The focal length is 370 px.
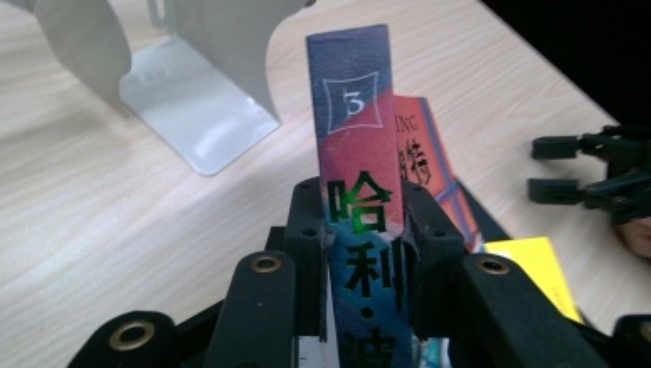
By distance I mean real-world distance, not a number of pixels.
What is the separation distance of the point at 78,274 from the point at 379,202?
0.229 metres

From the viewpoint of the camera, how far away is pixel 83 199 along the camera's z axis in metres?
0.252

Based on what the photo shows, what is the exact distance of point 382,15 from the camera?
1.436ft

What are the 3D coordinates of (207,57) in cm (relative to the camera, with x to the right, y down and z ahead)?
(-10.7, -11.5, 33.4)

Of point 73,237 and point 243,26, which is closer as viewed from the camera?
point 73,237

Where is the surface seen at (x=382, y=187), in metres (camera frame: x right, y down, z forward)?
(0.013, 0.001, 0.083)

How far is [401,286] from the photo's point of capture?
83 millimetres

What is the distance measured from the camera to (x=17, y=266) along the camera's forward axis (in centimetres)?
22.3

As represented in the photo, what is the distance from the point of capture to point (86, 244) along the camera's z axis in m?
0.238

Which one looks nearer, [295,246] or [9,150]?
[295,246]

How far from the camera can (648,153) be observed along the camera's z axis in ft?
1.008

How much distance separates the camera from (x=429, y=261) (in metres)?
0.076

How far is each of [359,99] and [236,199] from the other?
213 mm

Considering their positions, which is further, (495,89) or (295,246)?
(495,89)

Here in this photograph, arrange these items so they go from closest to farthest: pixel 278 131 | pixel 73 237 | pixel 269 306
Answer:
pixel 269 306 → pixel 73 237 → pixel 278 131

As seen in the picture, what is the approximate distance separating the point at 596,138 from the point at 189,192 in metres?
0.369

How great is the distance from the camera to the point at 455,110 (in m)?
0.390

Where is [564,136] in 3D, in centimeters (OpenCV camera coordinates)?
(24.0, -4.7, 36.5)

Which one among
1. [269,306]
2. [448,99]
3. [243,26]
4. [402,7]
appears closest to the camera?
[269,306]

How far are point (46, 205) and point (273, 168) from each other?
15.8cm

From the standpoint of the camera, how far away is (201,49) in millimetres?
333

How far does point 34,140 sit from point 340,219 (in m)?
0.283

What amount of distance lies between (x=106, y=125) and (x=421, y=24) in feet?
1.199
